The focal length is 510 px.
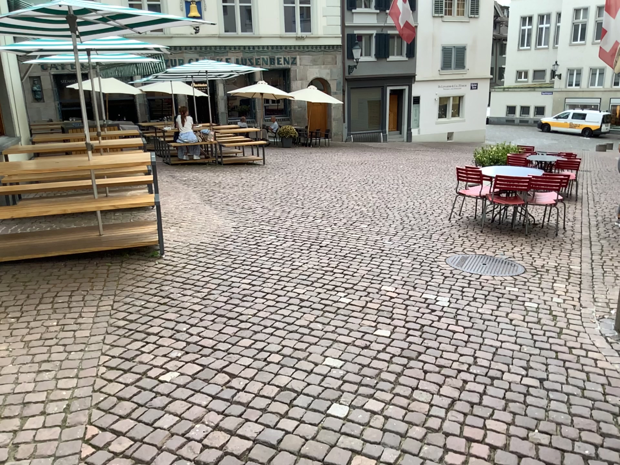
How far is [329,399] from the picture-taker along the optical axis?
101 inches

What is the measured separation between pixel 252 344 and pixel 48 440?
1.23 meters

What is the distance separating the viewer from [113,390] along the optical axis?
2.65m

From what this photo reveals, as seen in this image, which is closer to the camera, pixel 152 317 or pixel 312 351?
pixel 312 351

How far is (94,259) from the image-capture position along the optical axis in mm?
4793

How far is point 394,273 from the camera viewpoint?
4.58 meters

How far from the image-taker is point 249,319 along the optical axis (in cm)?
351

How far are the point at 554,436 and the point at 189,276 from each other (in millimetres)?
2960

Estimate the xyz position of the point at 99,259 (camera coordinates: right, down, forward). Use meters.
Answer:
(-1.91, 0.25, 4.78)

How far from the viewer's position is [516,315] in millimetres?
3771

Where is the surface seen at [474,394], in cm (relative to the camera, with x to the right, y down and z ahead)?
(88, 84, 266)

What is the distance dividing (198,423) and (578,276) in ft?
12.5

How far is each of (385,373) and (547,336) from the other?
1.29 metres

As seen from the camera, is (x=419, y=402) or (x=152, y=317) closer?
(x=419, y=402)

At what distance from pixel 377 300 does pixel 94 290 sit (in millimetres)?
2211

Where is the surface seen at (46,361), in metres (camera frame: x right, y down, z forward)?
(-1.49, 0.74, 2.96)

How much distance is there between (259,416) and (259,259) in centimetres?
242

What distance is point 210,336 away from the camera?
10.7ft

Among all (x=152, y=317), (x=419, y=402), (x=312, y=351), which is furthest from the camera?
(x=152, y=317)

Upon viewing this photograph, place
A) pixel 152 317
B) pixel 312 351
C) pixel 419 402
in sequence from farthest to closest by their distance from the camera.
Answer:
pixel 152 317
pixel 312 351
pixel 419 402

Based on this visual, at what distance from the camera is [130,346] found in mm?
3113

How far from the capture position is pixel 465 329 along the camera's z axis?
3471mm
